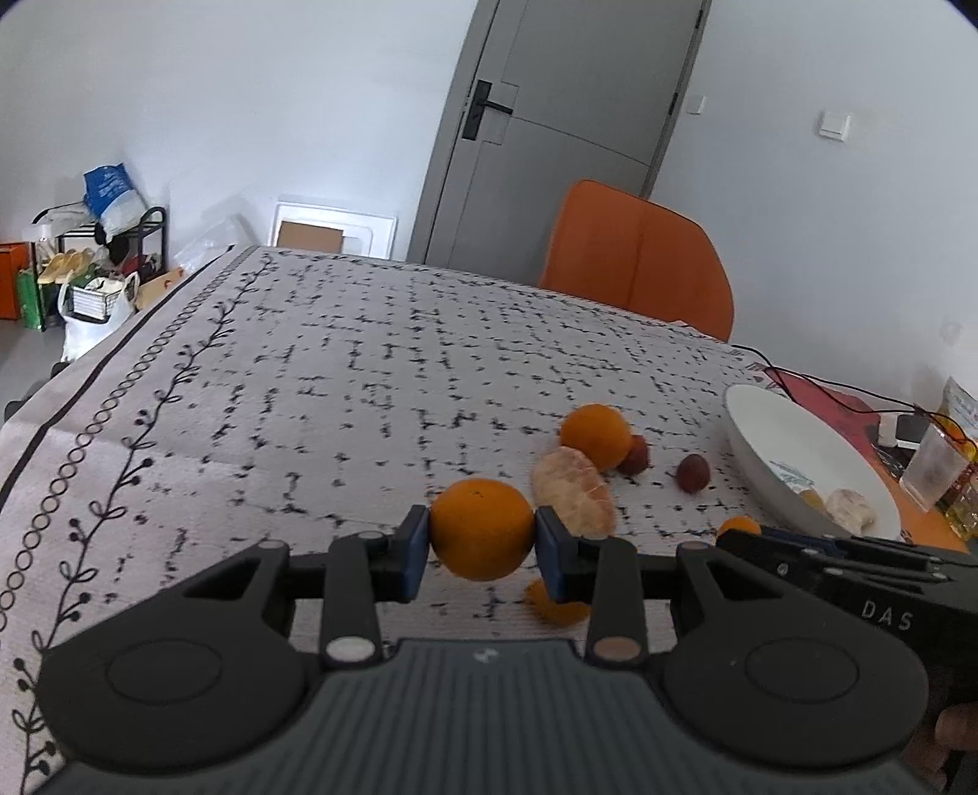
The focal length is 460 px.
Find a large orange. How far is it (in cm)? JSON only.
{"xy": [480, 525], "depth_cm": 13.2}
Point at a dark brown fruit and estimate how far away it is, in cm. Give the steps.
Pixel: (636, 462)
Edge pixels: (628, 475), (645, 440)
Apparent size = √((645 − 628)² + (475 − 440)²) = 39 px
Real size ≈ 2.5 cm
Distance from the camera = focal length × real size / apparent size = 460 × 2.5 / 39 = 29.5 cm
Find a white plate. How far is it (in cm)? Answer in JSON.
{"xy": [786, 451], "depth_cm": 36.1}
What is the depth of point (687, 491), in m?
0.278
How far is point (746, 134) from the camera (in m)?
1.113
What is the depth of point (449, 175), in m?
1.516
